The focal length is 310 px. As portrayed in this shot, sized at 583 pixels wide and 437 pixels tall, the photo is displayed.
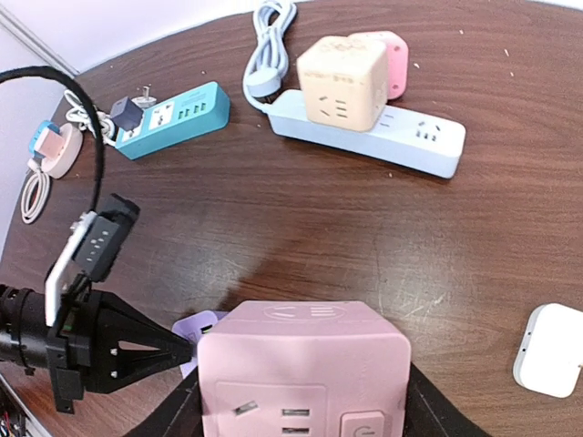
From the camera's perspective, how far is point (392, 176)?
0.835ft

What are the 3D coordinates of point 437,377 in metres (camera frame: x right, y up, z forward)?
(0.104, -0.119, 0.190)

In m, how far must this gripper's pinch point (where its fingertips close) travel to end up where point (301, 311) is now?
0.03

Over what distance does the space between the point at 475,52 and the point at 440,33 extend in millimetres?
50

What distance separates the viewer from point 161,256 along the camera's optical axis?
303mm

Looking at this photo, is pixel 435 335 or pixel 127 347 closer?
pixel 435 335

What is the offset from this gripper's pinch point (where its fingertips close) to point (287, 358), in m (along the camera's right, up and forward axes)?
(-0.004, 0.017, -0.017)

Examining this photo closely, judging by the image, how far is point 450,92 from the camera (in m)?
0.26

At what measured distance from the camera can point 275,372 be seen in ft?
0.24

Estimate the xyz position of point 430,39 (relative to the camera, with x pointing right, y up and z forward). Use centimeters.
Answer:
(15.4, 20.3, 29.2)

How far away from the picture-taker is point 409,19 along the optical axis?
1.026ft

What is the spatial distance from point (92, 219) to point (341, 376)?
0.16 m

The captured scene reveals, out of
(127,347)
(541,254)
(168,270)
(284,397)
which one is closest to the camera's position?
(284,397)

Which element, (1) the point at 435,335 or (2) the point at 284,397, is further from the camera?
(1) the point at 435,335

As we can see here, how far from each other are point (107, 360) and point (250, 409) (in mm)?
158

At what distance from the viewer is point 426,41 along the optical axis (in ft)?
0.96

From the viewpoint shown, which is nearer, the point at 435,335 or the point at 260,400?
the point at 260,400

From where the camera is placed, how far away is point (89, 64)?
0.59 m

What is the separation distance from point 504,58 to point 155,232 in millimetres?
433

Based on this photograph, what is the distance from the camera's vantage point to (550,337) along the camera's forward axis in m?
0.16

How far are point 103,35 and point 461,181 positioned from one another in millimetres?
717

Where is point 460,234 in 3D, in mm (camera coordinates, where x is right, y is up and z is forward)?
(130, -14, 220)

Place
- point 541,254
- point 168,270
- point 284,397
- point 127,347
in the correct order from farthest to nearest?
point 168,270, point 127,347, point 541,254, point 284,397

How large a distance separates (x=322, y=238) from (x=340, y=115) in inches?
3.95

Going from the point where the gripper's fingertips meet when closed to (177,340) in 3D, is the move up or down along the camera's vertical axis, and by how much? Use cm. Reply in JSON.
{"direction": "down", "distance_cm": 3.8}

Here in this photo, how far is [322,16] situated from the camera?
1.173ft

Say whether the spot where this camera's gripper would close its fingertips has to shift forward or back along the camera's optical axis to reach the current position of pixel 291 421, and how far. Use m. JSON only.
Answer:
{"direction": "back", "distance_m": 0.019}
